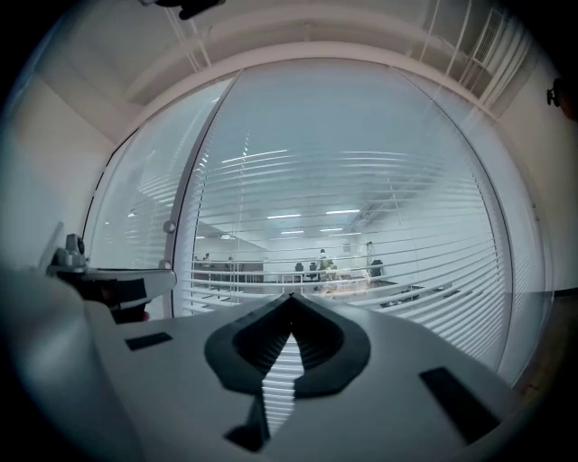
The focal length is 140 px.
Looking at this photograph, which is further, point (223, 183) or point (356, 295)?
point (223, 183)

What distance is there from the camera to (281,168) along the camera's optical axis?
1.035ft

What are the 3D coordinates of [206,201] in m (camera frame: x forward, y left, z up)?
(0.324, 0.219, 0.069)

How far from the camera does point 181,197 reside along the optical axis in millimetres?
306

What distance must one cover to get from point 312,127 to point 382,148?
0.669ft

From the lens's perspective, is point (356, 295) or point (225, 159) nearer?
point (356, 295)

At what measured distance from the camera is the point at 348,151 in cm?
30.1

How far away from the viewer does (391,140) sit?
29.6cm

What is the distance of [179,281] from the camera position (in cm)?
26.4

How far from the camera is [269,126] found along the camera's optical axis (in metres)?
0.362

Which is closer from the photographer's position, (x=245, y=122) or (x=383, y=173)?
(x=383, y=173)

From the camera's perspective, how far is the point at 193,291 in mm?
261

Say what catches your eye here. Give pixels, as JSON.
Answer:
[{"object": "blinds", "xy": [378, 254]}]

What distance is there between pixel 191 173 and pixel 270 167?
0.240 meters

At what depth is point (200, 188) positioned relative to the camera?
0.334 metres

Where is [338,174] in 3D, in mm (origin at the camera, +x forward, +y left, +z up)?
(290, -111, 121)

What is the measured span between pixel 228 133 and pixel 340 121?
362 mm

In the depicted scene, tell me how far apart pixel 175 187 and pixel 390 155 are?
64.6 centimetres
